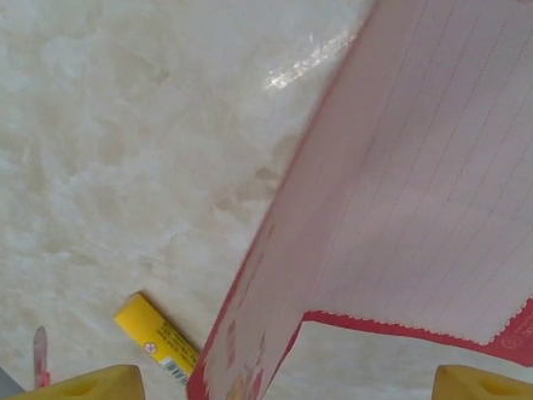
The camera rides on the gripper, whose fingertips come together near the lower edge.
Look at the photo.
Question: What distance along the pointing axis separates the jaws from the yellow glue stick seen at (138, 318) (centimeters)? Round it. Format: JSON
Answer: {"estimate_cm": 20}

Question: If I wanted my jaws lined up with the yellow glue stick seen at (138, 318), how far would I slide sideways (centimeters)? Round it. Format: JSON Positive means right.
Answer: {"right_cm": -10}

